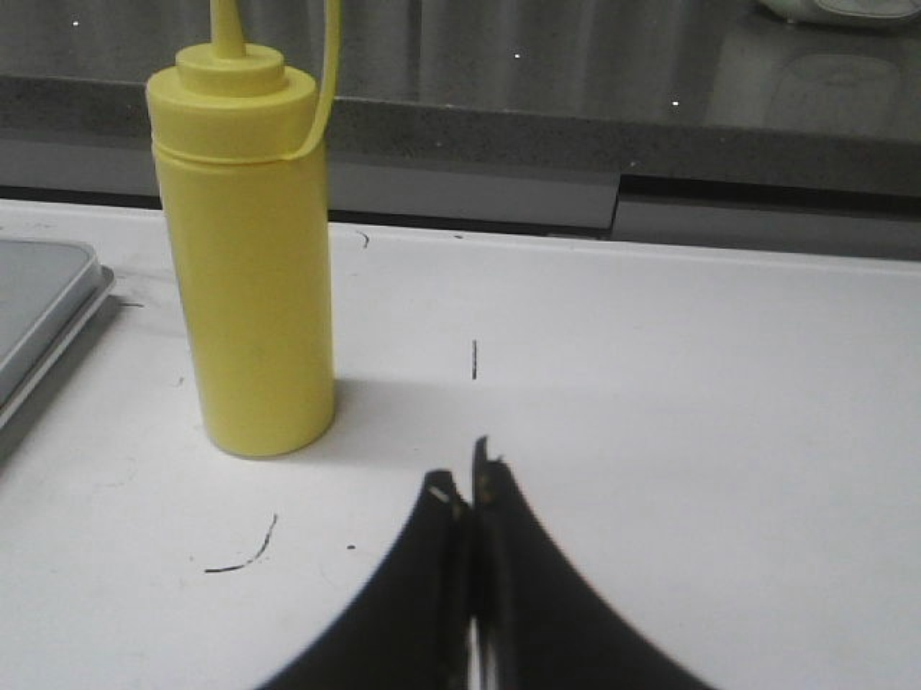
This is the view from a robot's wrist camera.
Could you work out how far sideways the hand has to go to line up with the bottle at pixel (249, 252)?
Approximately 8.2 centimetres to the left.
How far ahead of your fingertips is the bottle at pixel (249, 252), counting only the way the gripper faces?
Approximately 16.1 centimetres.
